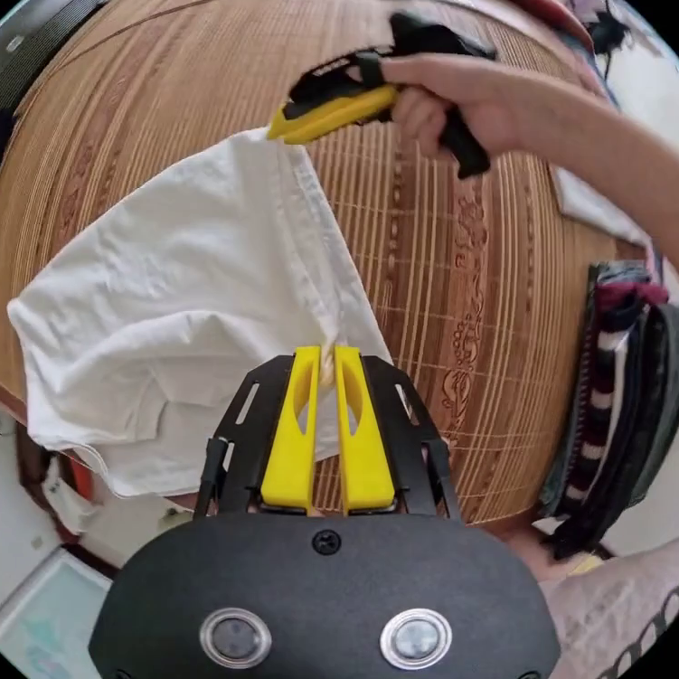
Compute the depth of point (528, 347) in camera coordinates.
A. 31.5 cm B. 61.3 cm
A. 31.5 cm
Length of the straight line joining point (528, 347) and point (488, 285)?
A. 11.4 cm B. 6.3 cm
A. 11.4 cm
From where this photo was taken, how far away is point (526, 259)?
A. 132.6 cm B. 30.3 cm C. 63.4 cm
B. 30.3 cm
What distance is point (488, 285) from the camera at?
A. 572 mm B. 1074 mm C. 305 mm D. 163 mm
C. 305 mm
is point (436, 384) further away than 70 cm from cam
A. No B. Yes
A. No
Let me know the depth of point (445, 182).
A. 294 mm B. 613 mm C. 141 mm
A. 294 mm
